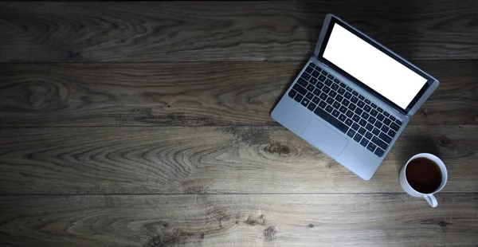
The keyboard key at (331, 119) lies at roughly 1.33 m from the camera.
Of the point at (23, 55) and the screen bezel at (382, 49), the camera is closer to the screen bezel at (382, 49).
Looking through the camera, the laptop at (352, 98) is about 1.32 m away.
